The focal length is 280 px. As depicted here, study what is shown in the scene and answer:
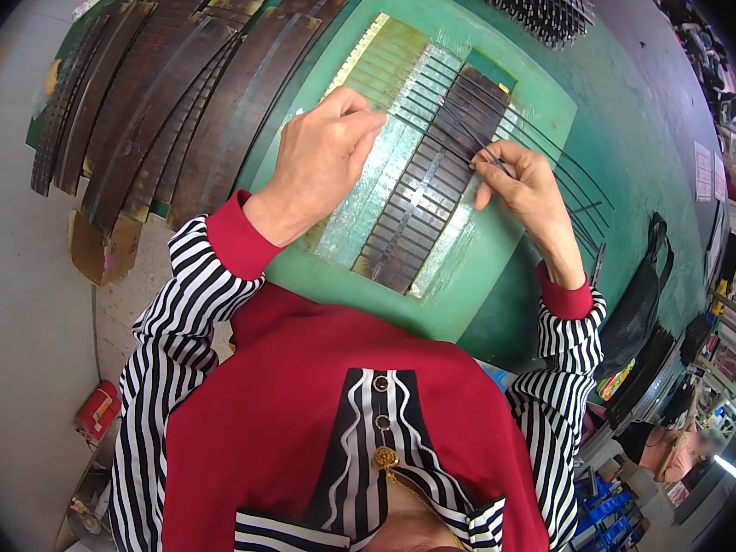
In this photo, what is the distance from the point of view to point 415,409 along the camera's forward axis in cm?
19.9

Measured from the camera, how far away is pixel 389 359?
8.39 inches

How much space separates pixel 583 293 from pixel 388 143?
256 mm

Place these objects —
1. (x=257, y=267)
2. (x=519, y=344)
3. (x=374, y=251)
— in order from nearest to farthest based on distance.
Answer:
(x=257, y=267)
(x=374, y=251)
(x=519, y=344)

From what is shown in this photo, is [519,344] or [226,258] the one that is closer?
[226,258]

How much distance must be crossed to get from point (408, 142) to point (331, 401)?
24.2cm

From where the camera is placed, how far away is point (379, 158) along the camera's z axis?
0.862ft

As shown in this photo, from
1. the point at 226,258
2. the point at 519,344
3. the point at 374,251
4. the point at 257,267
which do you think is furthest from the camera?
the point at 519,344

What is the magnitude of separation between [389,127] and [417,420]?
264 millimetres

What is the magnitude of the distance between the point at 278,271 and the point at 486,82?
0.31 metres

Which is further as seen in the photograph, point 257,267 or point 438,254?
point 438,254

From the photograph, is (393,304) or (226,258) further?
(393,304)

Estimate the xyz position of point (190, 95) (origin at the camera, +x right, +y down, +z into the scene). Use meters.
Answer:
(-0.172, -0.179, 0.195)

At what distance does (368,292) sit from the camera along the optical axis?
309 millimetres

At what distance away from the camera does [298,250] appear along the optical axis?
0.28 metres

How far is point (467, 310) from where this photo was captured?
1.108ft

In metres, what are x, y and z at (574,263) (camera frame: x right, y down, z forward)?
(0.199, -0.012, 0.219)

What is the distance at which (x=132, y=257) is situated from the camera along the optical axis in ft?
2.88

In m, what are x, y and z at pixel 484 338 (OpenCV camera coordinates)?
(0.162, 0.085, 0.362)

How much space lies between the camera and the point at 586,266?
346 millimetres

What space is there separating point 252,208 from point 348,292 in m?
0.14

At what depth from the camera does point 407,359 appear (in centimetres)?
21.9

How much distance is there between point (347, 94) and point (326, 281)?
18.7cm
